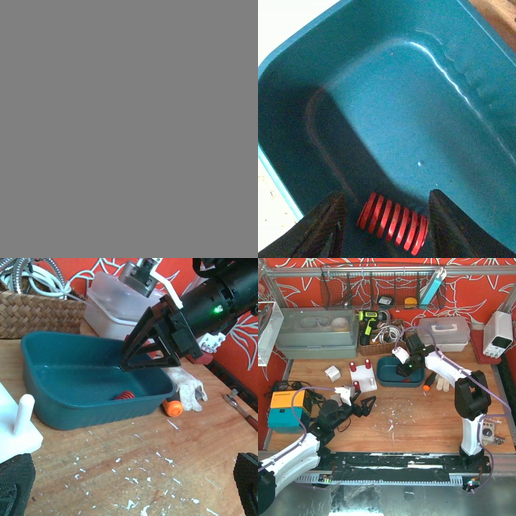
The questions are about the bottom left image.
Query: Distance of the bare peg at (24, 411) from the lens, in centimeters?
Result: Close to 21.1 cm.
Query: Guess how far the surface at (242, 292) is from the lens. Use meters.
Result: Looks like 0.226 m.
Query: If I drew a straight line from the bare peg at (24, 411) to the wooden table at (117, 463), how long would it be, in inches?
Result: Close to 5.5 in.
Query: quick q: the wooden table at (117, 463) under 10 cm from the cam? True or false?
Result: false
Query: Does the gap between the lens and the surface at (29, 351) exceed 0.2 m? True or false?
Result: true
